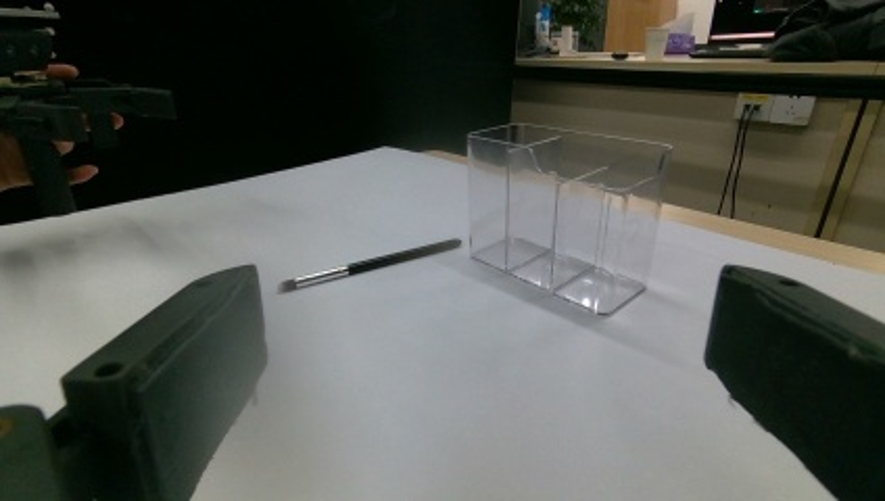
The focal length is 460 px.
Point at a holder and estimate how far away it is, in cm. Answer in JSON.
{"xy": [566, 216], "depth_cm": 28.1}
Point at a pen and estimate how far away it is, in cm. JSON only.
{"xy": [372, 261], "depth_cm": 36.0}
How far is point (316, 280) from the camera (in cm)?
34.1
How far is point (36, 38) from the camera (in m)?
0.366
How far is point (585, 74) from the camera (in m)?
1.193
